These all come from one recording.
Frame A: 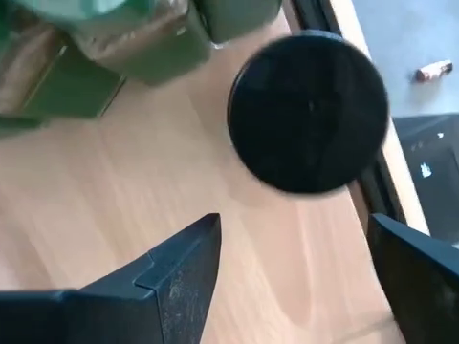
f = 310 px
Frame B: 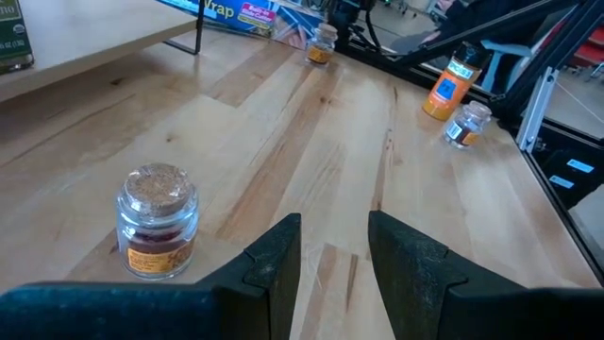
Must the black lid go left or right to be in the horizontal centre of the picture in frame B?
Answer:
left
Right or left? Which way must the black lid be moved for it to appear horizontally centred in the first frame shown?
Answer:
left
